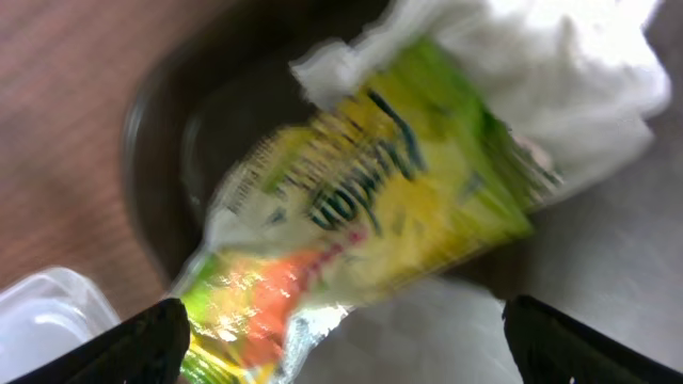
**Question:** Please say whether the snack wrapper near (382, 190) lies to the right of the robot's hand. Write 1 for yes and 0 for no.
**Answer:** 1

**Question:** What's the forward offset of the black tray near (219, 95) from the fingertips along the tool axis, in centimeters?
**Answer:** 5.1 cm more.

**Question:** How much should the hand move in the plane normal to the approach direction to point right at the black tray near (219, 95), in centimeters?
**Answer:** In the gripper frame, pointing the fingers straight at the black tray near (219, 95) calls for a shift of 4.2 cm to the left and 5.0 cm up.

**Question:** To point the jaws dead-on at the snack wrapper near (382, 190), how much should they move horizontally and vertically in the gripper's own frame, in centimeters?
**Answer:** You'd move 1.0 cm to the right and 3.5 cm up.

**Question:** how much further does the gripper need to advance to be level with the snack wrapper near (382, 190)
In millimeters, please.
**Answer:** Roughly 6 mm ahead of the tips.

